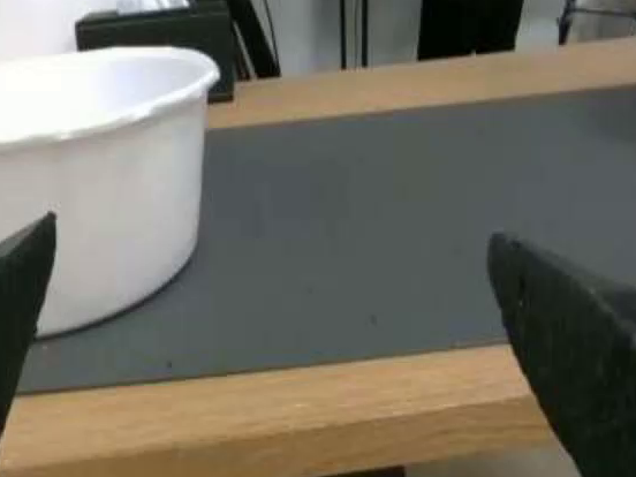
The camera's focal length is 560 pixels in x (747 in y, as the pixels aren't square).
Tell me the distance from the viewpoint to the bowl at 54,166. Roughly is fine.
26 cm.
Tell me the distance from the viewpoint to pixel 467,188. Roughly is fine.
47 cm.
Tell me the distance from the viewpoint to pixel 267,263. Roughly is fine.
37 cm.
Tell me the distance from the viewpoint to pixel 476,264. Roughly is fine.
37 cm.
